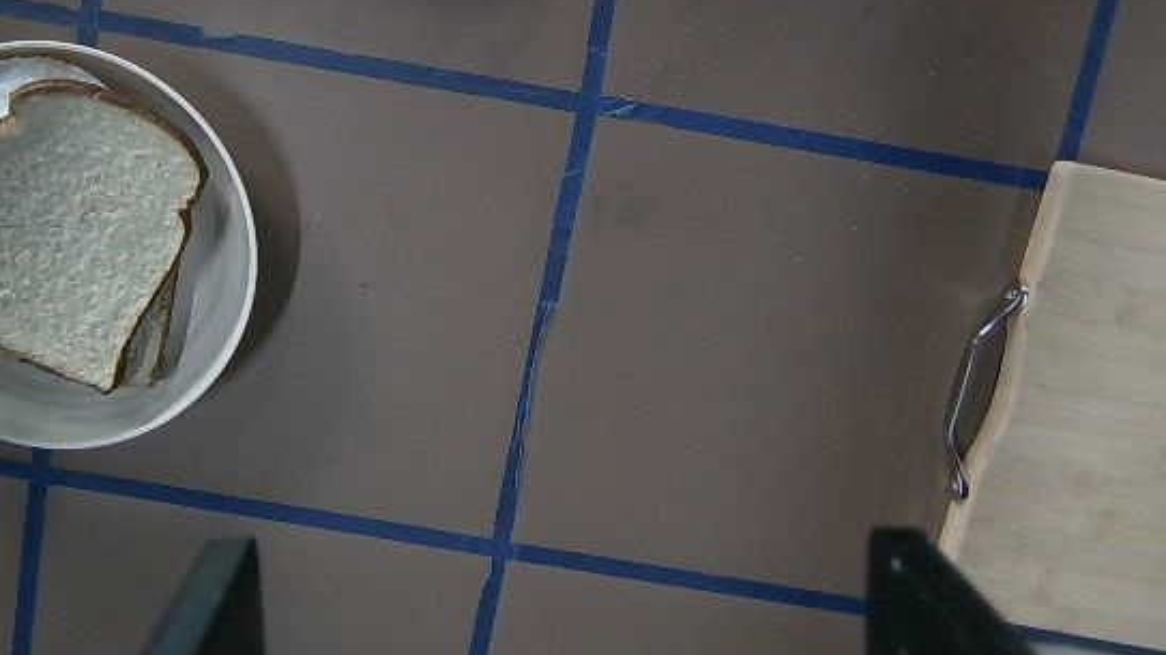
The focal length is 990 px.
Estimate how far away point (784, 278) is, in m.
0.50
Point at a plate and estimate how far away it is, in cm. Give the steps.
Position in the image: (13, 400)
Edges: (13, 43), (93, 445)
Apparent span = √((93 - 13)² + (445 - 43)²) = 410 px
Actual span ≈ 19.9 cm
Depth = focal length × actual span / apparent span = 990 × 19.9 / 410 = 48.1 cm
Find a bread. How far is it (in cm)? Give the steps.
Position in the image: (52, 248)
Edges: (15, 354), (135, 107)
Apparent span = √((135 - 15)² + (354 - 107)²) = 275 px
Actual span ≈ 13.3 cm
Depth = focal length × actual span / apparent span = 990 × 13.3 / 275 = 47.9 cm
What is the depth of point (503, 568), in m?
0.53
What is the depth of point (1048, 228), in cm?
48.0
